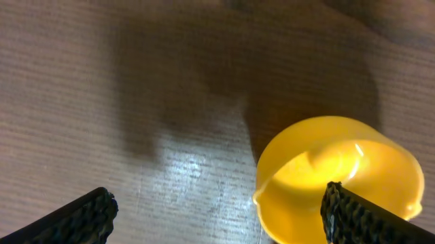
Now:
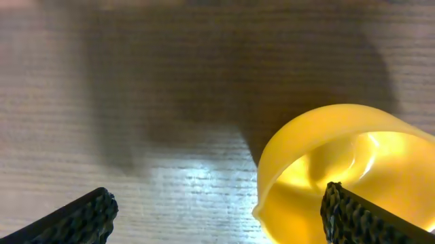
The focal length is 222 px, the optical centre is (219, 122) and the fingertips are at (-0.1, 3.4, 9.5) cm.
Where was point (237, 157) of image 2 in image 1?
[238, 150]
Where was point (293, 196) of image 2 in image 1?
[284, 193]
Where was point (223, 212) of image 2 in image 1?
[215, 199]
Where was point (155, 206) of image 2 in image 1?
[154, 184]
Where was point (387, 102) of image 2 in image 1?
[374, 122]
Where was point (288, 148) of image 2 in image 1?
[289, 147]
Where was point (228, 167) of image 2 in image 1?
[229, 158]
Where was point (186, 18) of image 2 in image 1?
[221, 19]
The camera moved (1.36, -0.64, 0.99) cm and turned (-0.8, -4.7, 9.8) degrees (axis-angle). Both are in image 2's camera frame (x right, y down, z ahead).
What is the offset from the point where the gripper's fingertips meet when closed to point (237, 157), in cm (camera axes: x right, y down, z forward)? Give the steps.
In image 1: (238, 150)
Lens distortion: small
Without the rotation = (238, 150) rotated by (0.8, 4.7, -9.8) degrees = (261, 142)
Shift in x = 261 − 237 = 24 px
Pixels from centre = 261 − 219 = 42 px
Depth = (focal length × move right − pixels from centre × move ahead) ÷ shift = (222 × 1.36 − 42 × 0.99) ÷ 24 = (301.92 − 41.58) ÷ 24 = 260.34 ÷ 24 = 10.8 cm
Right of the camera = (x − centre x) × depth ÷ focal length = (237 − 219) × 10.8 ÷ 222 = 0.9 cm
Down from the camera = (y − centre y) × depth ÷ focal length = (157 − 122) × 10.8 ÷ 222 = 1.7 cm
From the fingertips = (right, down, depth) − fingertips = (0.9, 1.7, 10.8) − (-0.1, 3.4, 9.5) = (1.0, -1.7, 1.3) cm
Between the fingers? no
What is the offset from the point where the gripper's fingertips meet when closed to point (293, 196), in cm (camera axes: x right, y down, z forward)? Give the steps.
In image 1: (284, 193)
Lens distortion: small
Without the rotation = (284, 193) rotated by (0.8, 4.7, -9.8) degrees = (315, 178)
Shift in x = 315 − 293 = 22 px
Pixels from centre = 315 − 219 = 96 px
Depth = (focal length × move right − pixels from centre × move ahead) ÷ shift = (222 × 1.36 − 96 × 0.99) ÷ 22 = (301.92 − 95.04) ÷ 22 = 206.88 ÷ 22 = 9.4 cm
Right of the camera = (x − centre x) × depth ÷ focal length = (293 − 219) × 9.4 ÷ 222 = 3.1 cm
Down from the camera = (y − centre y) × depth ÷ focal length = (196 − 122) × 9.4 ÷ 222 = 3.1 cm
From the fingertips = (right, down, depth) − fingertips = (3.1, 3.1, 9.4) − (-0.1, 3.4, 9.5) = (3.2, -0.3, -0.1) cm
Between the fingers? maybe
